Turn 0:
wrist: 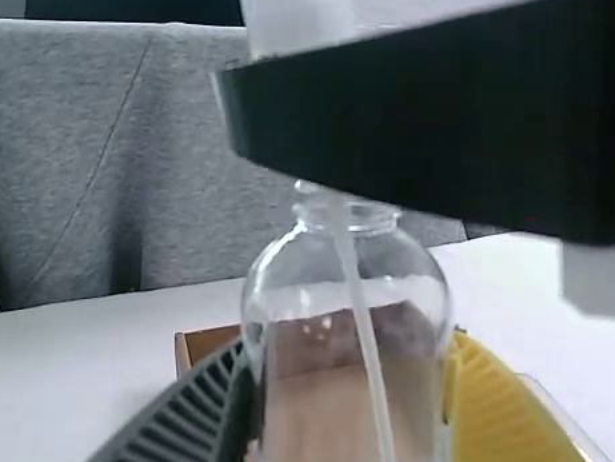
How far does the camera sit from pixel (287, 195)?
The depth is 53.6 centimetres.

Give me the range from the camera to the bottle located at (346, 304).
Somewhere near 10.5 centimetres.

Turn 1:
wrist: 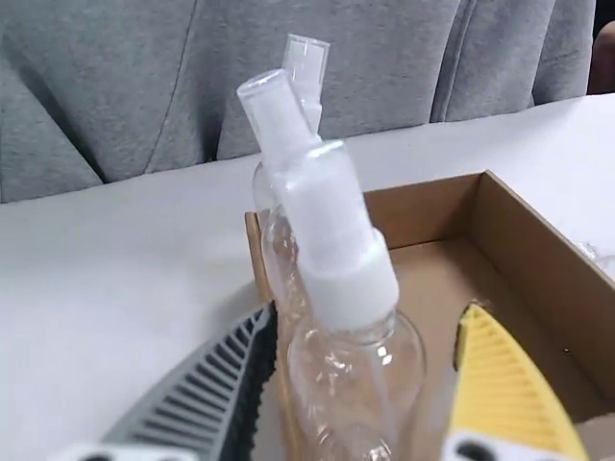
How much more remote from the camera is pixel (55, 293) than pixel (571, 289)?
Something like 7.9 centimetres.

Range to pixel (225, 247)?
Roughly 33.5 centimetres.

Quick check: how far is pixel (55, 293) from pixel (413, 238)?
They're about 25.8 centimetres apart.

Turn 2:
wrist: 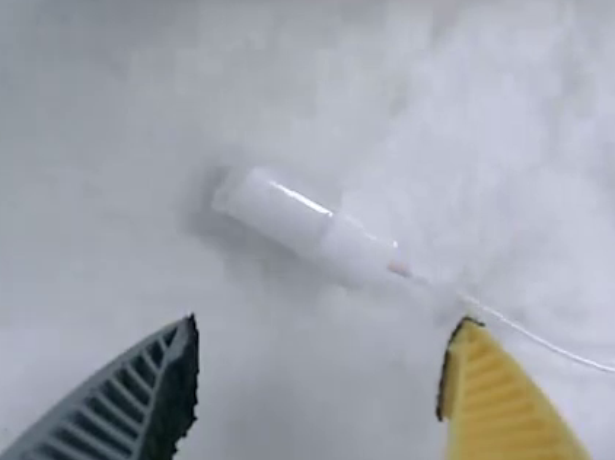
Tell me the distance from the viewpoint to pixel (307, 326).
It's roughly 17.0 centimetres from the lens.

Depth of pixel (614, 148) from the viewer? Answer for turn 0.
I'd say 6.0 centimetres.

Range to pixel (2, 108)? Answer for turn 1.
Somewhere near 34.9 centimetres.

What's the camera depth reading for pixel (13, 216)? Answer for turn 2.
About 15.2 centimetres.

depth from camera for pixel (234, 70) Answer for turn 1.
Pixel (234, 70) sits about 39.1 centimetres away.

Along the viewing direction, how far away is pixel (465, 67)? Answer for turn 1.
Close to 44.2 centimetres.

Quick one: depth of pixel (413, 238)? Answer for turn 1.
Close to 30.8 centimetres.

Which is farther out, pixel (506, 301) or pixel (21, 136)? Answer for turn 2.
Pixel (506, 301) is further.

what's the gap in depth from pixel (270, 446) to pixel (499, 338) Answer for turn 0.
It's 31.5 centimetres deeper.

